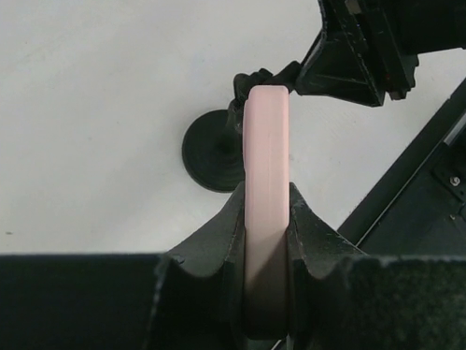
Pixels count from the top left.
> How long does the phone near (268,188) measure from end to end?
2.9 inches.
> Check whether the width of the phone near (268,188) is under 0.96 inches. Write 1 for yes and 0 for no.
1
